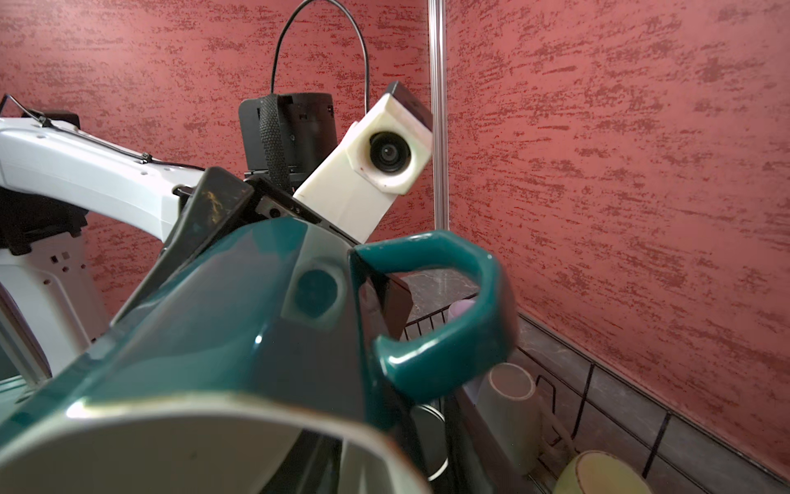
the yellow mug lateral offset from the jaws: right: 179 mm
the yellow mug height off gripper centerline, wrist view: down: 189 mm
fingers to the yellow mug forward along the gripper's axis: 70 mm
